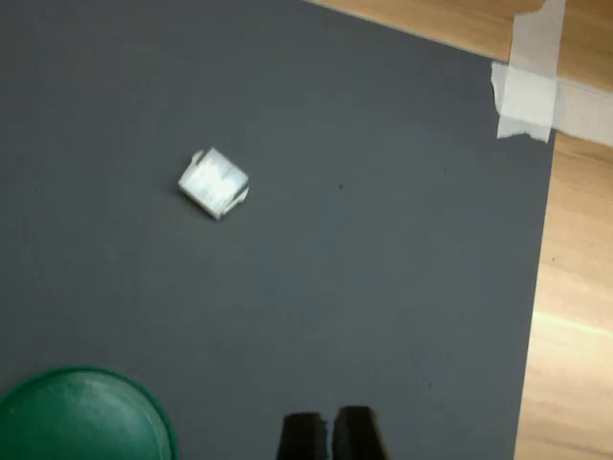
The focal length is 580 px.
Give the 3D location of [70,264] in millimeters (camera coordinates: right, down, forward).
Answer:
(-109, 15, 269)

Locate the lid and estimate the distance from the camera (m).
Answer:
(82, 417), 0.253 m

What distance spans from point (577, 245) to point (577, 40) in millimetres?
125

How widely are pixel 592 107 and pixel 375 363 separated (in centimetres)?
19.6

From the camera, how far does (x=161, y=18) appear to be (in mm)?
303

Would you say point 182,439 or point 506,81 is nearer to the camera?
point 182,439

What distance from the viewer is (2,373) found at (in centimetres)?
25.4

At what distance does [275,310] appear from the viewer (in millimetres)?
280

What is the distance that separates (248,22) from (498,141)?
0.150m

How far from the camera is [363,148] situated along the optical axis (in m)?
0.306

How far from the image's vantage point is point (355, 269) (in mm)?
291

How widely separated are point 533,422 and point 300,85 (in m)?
0.207

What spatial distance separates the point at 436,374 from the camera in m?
0.287

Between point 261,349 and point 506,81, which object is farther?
point 506,81

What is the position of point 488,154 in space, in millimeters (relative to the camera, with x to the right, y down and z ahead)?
(98, -42, 318)

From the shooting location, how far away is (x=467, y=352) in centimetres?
29.2

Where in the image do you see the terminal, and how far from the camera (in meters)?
[215, 182], 0.276 meters

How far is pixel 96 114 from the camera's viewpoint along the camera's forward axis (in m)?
0.286

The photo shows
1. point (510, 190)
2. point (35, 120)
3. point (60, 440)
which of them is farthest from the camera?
point (510, 190)
